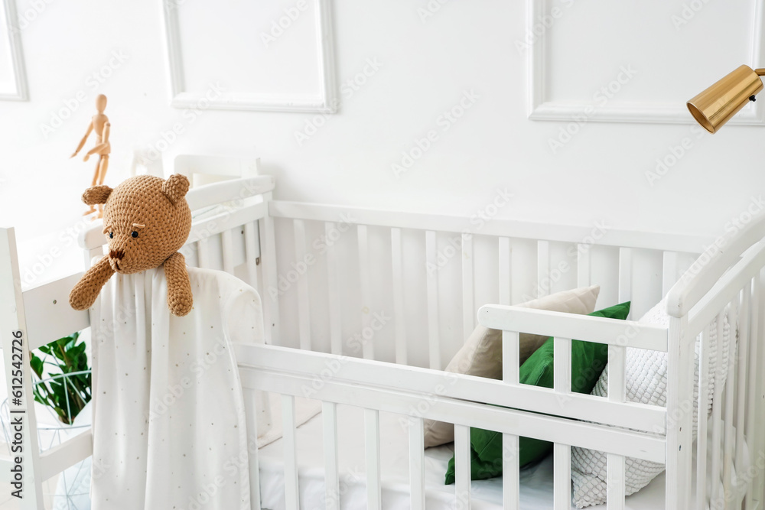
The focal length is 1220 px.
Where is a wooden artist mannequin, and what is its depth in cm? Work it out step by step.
Pixel: (99, 146)
Endpoints: (98, 216), (99, 94)
Size in the image = √((99 − 98)² + (216 − 94)²) = 122 px
Physical size ≈ 27.5 cm
Distance from the camera = focal length × physical size ÷ size in the image = 1220 × 27.5 ÷ 122 = 275.0 cm
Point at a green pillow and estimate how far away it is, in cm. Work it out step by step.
Pixel: (541, 378)
Endpoints: (449, 483), (628, 301)
Size in the image = √((628 − 449)² + (483 − 301)²) = 255 px
Physical size ≈ 43.4 cm
Distance from the camera = focal length × physical size ÷ size in the image = 1220 × 43.4 ÷ 255 = 207.6 cm
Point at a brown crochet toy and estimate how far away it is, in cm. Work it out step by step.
Pixel: (141, 236)
Endpoints: (87, 308), (159, 178)
Size in the image = √((159 − 87)² + (308 − 178)²) = 149 px
Physical size ≈ 25.1 cm
Distance from the camera = focal length × physical size ÷ size in the image = 1220 × 25.1 ÷ 149 = 205.5 cm
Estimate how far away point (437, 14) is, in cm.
247.6
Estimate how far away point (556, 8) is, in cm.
234.6
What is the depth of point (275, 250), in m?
2.758
